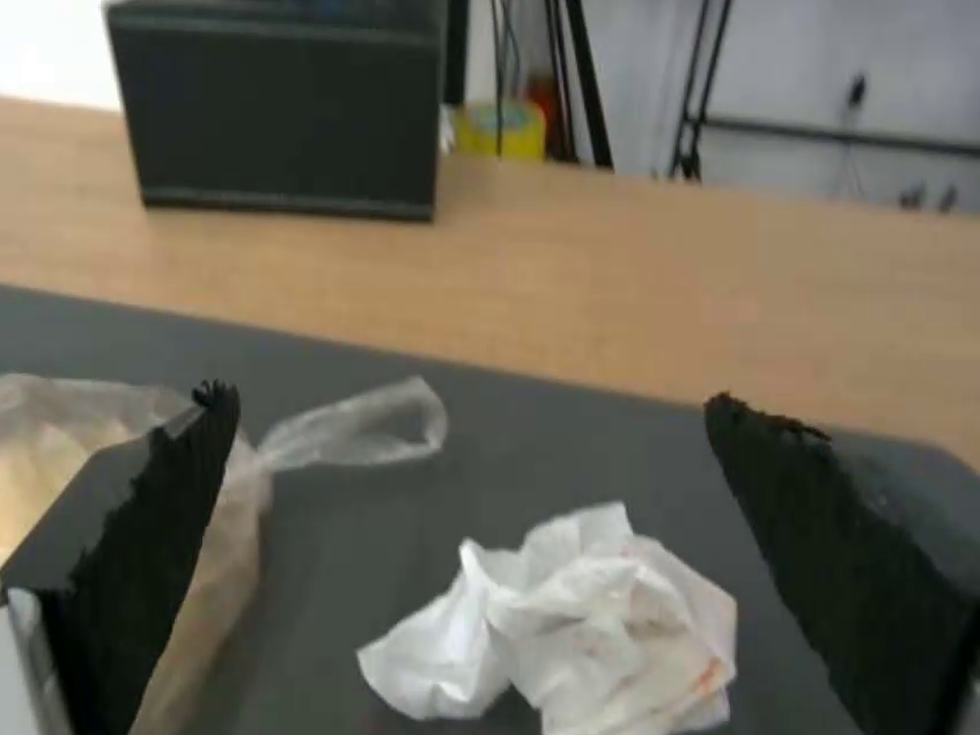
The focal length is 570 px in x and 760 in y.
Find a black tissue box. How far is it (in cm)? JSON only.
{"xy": [280, 97], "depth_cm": 33.7}
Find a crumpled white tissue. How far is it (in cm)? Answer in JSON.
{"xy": [575, 631], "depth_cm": 14.2}
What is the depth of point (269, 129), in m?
0.346
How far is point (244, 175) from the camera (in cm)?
36.4
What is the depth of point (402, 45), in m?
0.320
